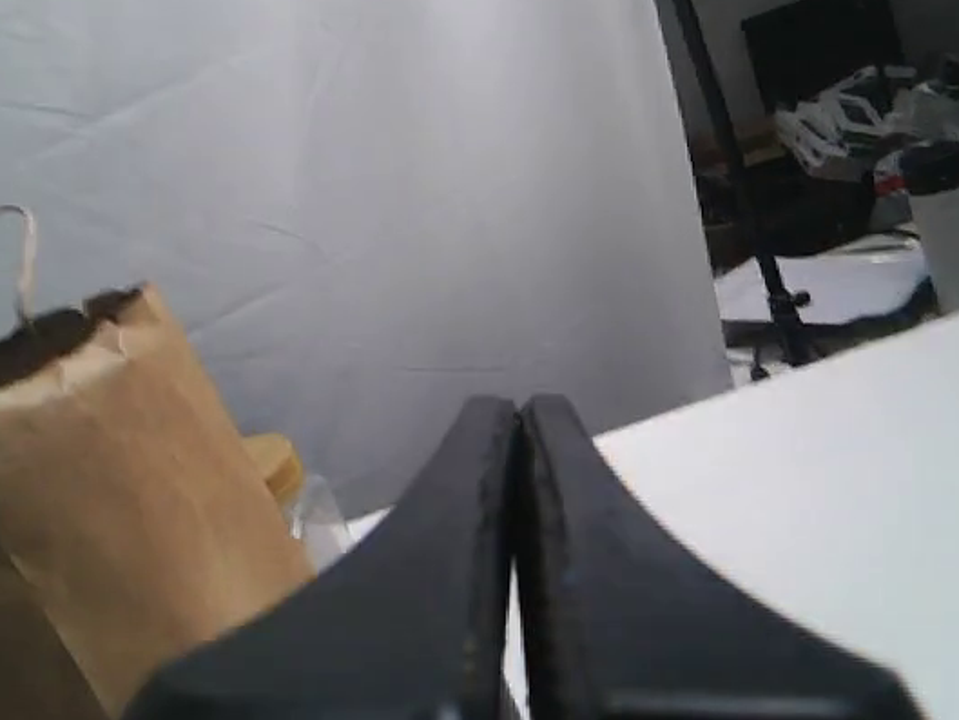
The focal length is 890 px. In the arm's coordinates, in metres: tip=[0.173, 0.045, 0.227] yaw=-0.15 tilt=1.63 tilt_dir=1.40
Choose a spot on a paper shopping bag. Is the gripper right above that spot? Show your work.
Paper shopping bag: at (80, 492)
Spot straight below the gripper: below the image
Offset right in the image ≈ -0.137 m
Offset up in the image ≈ 0.121 m
Image right, in the arm's axes = (cos(yaw), sin(yaw)) = (cos(-0.15), sin(-0.15)) = (0.989, -0.149)
Image up, in the arm's axes = (-sin(yaw), cos(yaw)) = (0.149, 0.989)
Move = offset right * image right + offset up * image up = -0.137 * (0.989, -0.149) + 0.121 * (0.149, 0.989) = (-0.117, 0.140) m
Target = tip + move = (0.173, 0.045) + (-0.117, 0.140) = (0.056, 0.185) m
Distance to move = sqrt((-0.117)^2 + 0.140^2) = 0.182 m
Lined up (within 0.02 m)? 0.182 >= 0.02, so no
